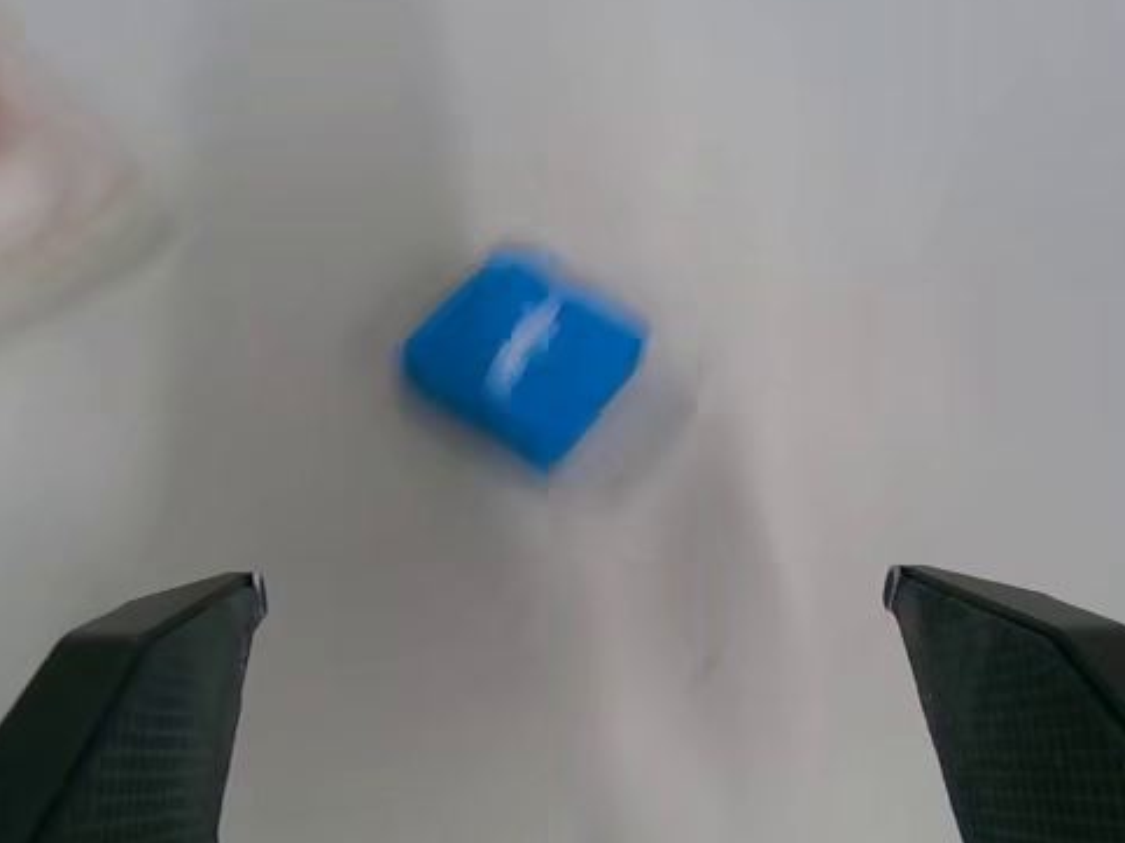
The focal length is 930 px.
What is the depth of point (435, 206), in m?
0.177
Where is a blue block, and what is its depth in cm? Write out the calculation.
Position in the image: (526, 351)
Edges: (446, 301), (605, 404)
Apparent size = sqrt((605 - 446)**2 + (404 - 301)**2) = 189 px
True size ~ 3.2 cm
Depth = focal length * true size / apparent size = 930 * 3.2 / 189 = 15.7 cm
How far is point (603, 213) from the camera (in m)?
0.180
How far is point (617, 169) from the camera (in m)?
0.183
